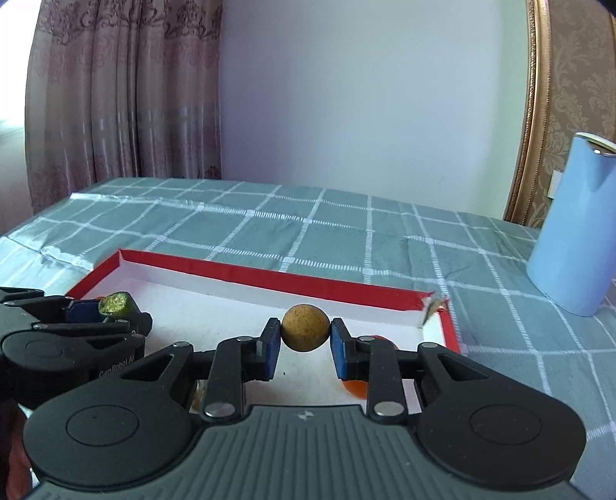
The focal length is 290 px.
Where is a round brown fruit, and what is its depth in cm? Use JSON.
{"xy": [305, 326], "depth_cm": 12.7}
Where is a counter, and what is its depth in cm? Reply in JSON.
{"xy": [308, 226], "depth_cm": 41.0}
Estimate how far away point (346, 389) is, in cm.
18.4
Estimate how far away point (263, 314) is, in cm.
24.5
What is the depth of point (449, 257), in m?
0.358
